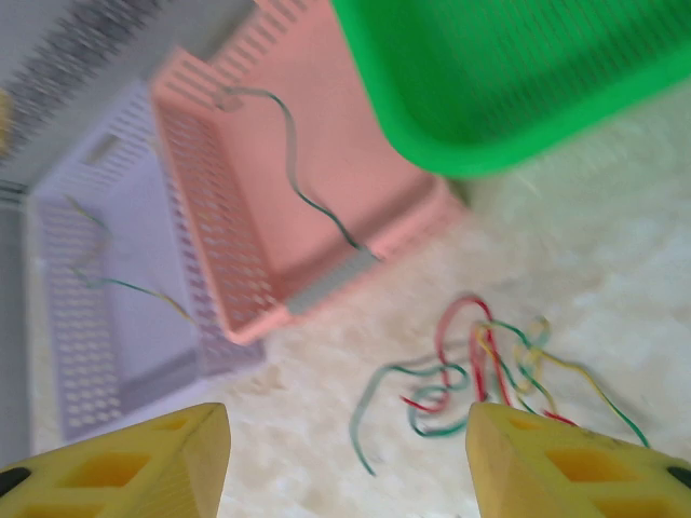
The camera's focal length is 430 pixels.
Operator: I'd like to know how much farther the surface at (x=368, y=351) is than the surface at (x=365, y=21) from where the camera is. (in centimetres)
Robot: 8.0
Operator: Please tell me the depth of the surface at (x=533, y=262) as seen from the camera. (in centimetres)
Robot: 30.0
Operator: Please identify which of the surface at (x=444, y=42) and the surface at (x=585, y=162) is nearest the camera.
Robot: surface at (x=585, y=162)
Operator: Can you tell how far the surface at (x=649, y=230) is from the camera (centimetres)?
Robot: 26.6
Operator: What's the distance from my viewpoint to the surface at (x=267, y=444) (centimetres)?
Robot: 41.3
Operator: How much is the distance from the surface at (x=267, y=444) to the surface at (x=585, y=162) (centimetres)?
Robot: 36.6
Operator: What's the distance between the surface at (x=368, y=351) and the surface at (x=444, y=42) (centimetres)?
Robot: 26.3
